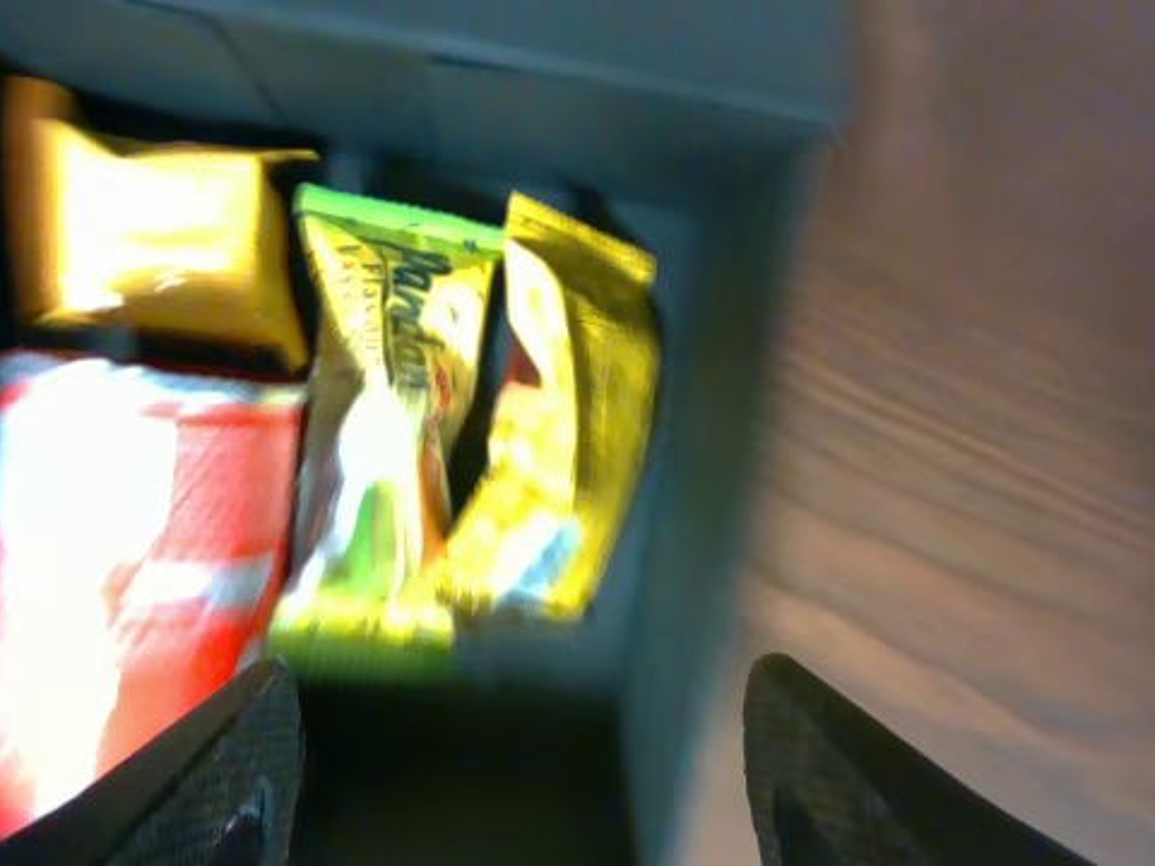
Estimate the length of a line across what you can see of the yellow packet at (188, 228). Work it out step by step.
True size ~ 6.8 cm
Opposite edges: (11, 197), (288, 247)
Size in the image = sqrt((288 - 11)**2 + (247 - 197)**2) = 281 px
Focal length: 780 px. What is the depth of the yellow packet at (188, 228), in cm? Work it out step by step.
Depth = focal length * true size / size in the image = 780 * 6.8 / 281 = 18.9 cm
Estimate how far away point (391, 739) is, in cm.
23.1
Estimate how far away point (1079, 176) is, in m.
0.23
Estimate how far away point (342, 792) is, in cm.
21.5
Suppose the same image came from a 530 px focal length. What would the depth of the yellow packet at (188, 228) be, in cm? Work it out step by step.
Depth = focal length * true size / size in the image = 530 * 6.8 / 281 = 12.8 cm
